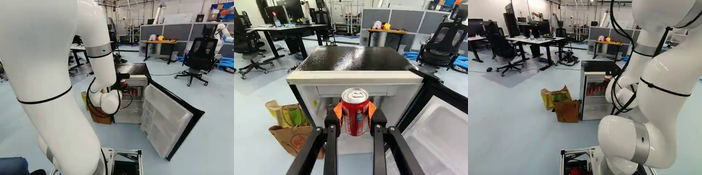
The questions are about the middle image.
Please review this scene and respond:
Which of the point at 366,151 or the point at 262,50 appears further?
the point at 262,50

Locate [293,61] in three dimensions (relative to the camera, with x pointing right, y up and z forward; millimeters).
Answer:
(-1651, 798, 2320)

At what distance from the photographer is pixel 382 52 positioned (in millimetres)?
480

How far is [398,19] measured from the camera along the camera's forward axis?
2403mm

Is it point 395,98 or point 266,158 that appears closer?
point 395,98

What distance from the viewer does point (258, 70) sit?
194.4cm

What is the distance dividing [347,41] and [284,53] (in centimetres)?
265.5

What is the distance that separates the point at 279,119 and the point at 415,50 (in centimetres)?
367.5

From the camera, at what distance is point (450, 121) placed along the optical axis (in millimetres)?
241

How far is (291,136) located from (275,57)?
286.8 centimetres

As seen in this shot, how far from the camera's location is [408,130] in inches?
13.19

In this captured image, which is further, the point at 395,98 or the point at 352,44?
the point at 352,44

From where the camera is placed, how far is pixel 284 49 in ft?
10.314

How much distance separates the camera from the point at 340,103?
7.26 inches

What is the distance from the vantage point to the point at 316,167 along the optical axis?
712mm

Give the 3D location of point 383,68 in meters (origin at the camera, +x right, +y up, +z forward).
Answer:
(0.108, 0.085, 0.325)

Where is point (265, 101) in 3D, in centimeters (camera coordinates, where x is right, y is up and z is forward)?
(-129.2, -14.0, 124.1)

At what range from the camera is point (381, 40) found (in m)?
2.887

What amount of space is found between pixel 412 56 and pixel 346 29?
403.3 cm

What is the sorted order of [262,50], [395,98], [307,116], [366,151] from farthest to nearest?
[262,50], [366,151], [395,98], [307,116]

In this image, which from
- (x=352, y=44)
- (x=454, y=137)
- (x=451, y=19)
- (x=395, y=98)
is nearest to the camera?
(x=454, y=137)

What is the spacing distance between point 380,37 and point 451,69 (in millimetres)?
2189

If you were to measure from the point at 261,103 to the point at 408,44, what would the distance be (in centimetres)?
375.7
